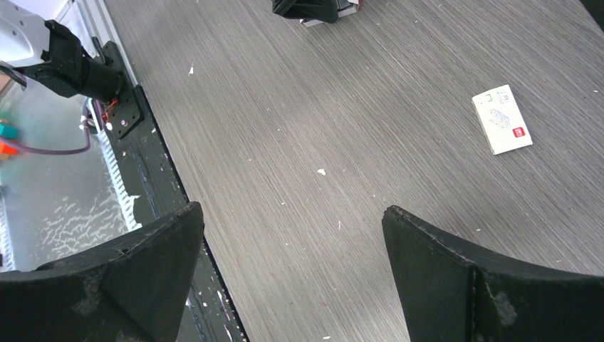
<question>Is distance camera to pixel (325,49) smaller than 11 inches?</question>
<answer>No</answer>
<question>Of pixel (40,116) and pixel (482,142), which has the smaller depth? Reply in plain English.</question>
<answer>Closer: pixel (482,142)</answer>
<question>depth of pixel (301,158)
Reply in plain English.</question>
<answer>14.9 inches.</answer>
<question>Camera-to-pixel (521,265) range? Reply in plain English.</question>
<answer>Estimated at 3.0 inches.</answer>
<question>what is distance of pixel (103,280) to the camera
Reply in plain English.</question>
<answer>Looks like 2.9 inches.</answer>
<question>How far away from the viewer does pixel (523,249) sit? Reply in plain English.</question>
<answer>It's 10.7 inches away.</answer>
